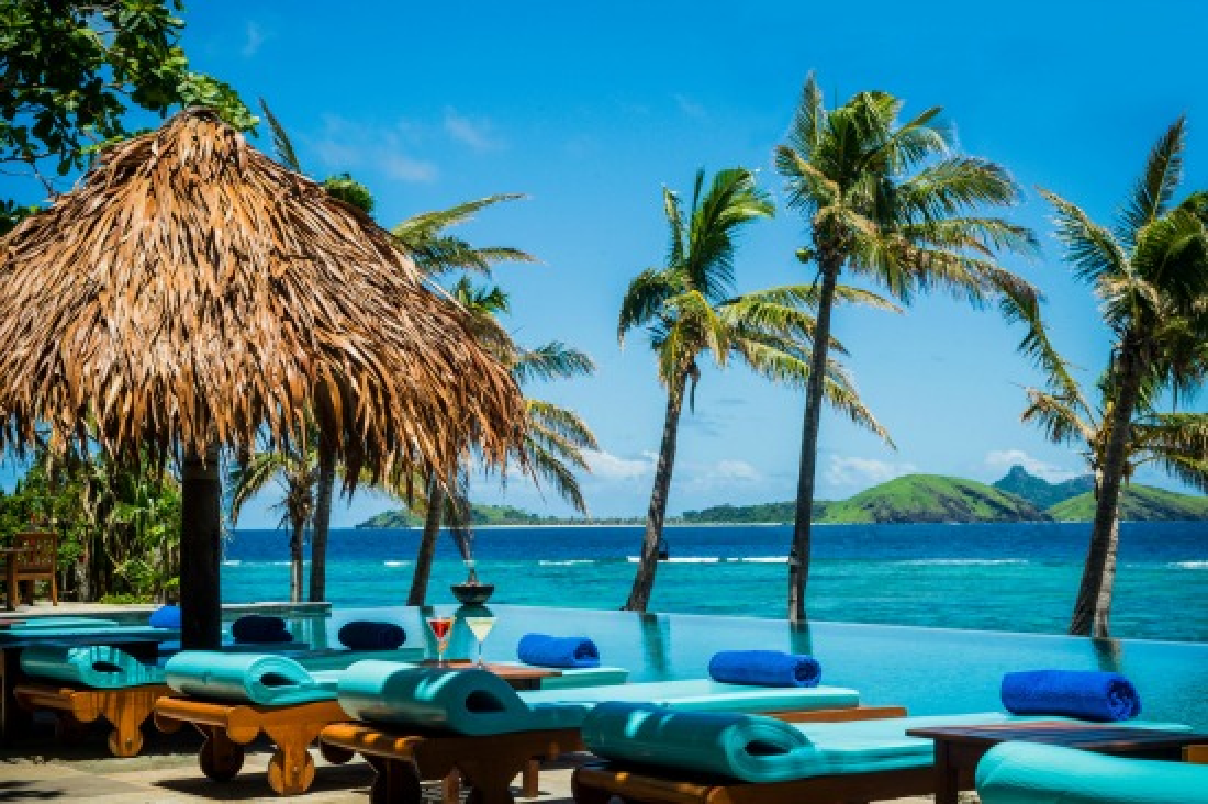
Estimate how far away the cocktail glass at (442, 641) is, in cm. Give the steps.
Edges: (449, 617), (438, 664)
Physical size ≈ 22.2 cm
Apparent size = sqrt((449 - 438)^2 + (664 - 617)^2) = 48 px
Focal length ≈ 1660 px
Depth = focal length * physical size / apparent size = 1660 * 22.2 / 48 = 767.8 cm
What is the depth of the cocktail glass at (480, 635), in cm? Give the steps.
Edges: (480, 616), (480, 666)
Physical size ≈ 22.7 cm
Apparent size = 666 - 616 = 50 px
Depth = focal length * physical size / apparent size = 1660 * 22.7 / 50 = 753.6 cm
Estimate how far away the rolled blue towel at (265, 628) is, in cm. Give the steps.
Edges: (231, 632), (290, 632)
Physical size ≈ 34.7 cm
Apparent size = 290 - 231 = 59 px
Depth = focal length * physical size / apparent size = 1660 * 34.7 / 59 = 976.3 cm
